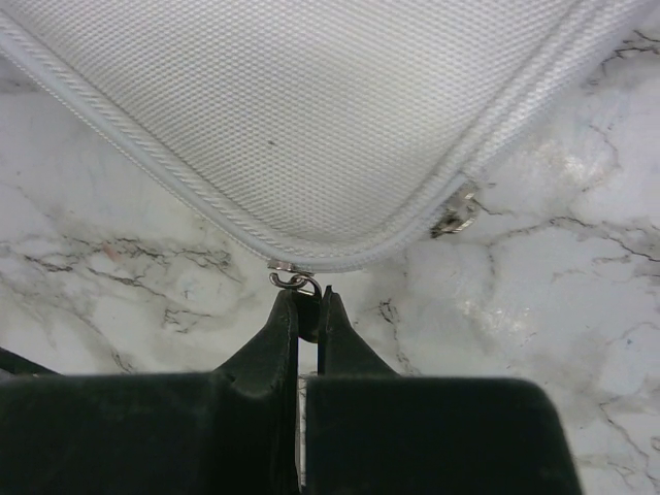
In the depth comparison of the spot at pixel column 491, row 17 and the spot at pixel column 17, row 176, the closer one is the spot at pixel column 491, row 17.
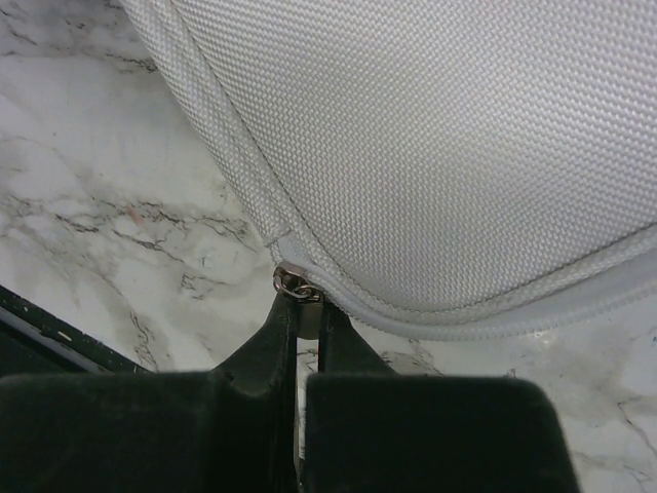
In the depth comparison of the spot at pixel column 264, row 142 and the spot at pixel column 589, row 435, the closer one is the spot at pixel column 264, row 142.
